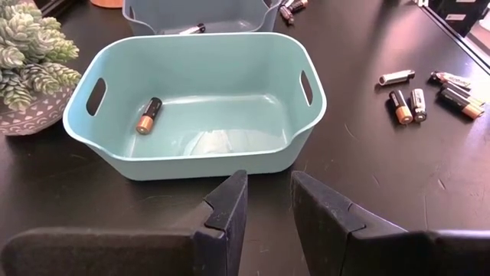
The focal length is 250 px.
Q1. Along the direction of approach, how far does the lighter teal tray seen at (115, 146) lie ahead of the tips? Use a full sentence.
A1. The approach depth from the fingertips to the lighter teal tray seen at (115, 146) is about 129 millimetres.

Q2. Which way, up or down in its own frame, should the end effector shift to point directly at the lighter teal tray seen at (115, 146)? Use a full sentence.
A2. To aim directly at the lighter teal tray seen at (115, 146), the end effector must shift, in its own frame, down.

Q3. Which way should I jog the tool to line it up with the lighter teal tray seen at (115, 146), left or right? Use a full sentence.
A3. Compared with the jaws, the lighter teal tray seen at (115, 146) is off to the left.

